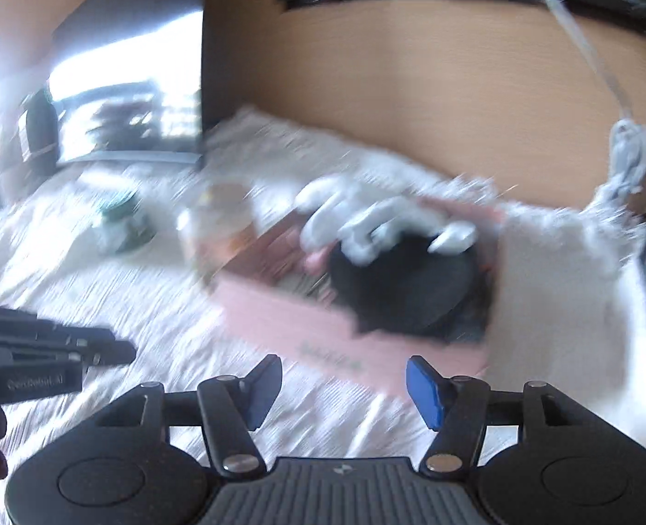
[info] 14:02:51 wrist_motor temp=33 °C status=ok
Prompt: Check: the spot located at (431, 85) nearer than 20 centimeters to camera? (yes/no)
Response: No

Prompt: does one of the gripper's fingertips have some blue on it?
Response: yes, it does

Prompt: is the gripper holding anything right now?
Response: no, its jaws are open and empty.

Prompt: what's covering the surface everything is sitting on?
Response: a wrinkled white cloth

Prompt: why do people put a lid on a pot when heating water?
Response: it traps the heat so the water boils faster.

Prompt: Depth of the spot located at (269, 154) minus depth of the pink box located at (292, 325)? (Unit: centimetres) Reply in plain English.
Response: By about 23.4 centimeters.

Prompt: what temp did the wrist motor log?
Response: the wrist motor logged 33 °C.

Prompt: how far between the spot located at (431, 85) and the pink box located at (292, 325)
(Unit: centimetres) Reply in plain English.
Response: About 31.0 centimeters, straight-line.

